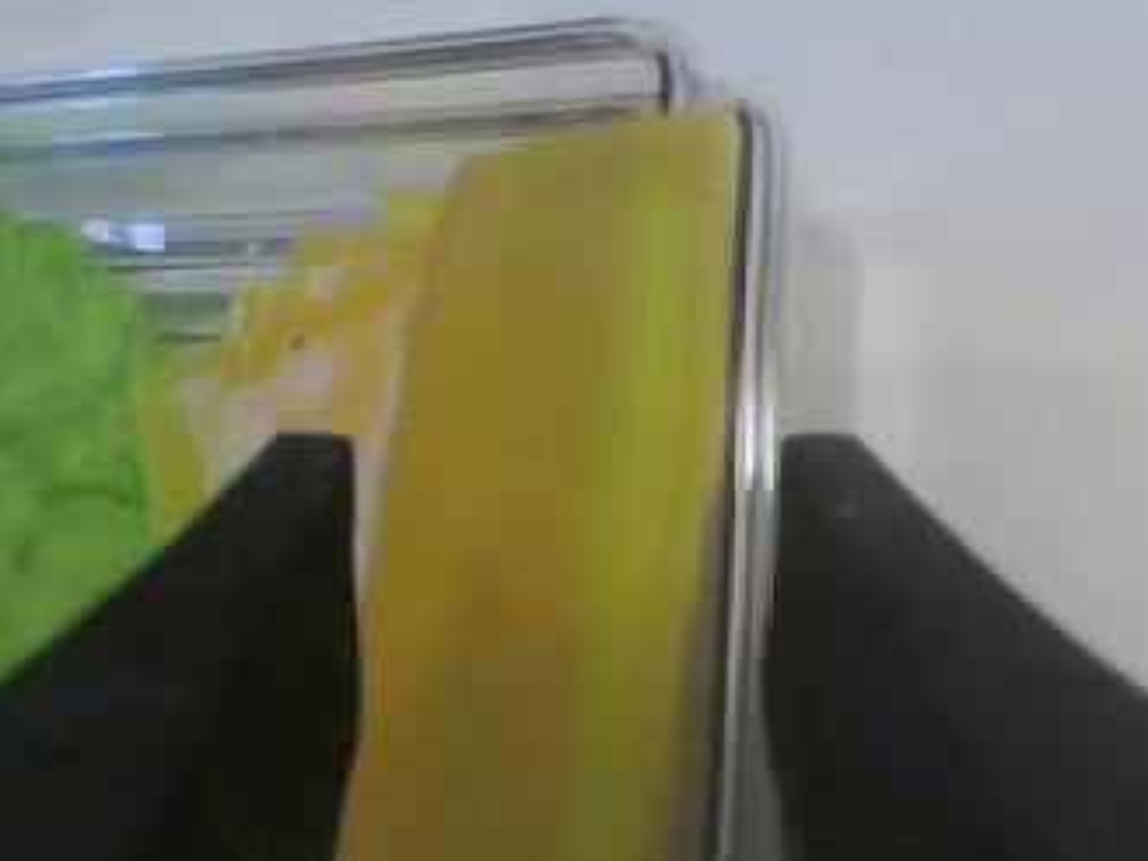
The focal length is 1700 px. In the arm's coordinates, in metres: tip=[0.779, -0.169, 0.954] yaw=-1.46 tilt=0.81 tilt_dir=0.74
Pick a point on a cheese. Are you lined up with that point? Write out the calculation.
Cheese: at (547, 579)
Spot straight below the gripper: (1032, 604)
Error right in the image ≈ -0.028 m
Error up in the image ≈ 0.001 m
Image right, in the arm's axes = (cos(yaw), sin(yaw)) = (cos(-1.46), sin(-1.46)) = (0.111, -0.994)
Image up, in the arm's axes = (-sin(yaw), cos(yaw)) = (0.994, 0.111)
Move = error right · image right + error up · image up = -0.028 · (0.111, -0.994) + 0.001 · (0.994, 0.111) = (-0.002, 0.028) m
New position = tip + move = (0.779, -0.169) + (-0.002, 0.028) = (0.777, -0.141) m
Length of the move = √((-0.002)² + 0.028²) = 0.028 m
Lined up (within 0.02 m)? 0.028 ≥ 0.02, so no
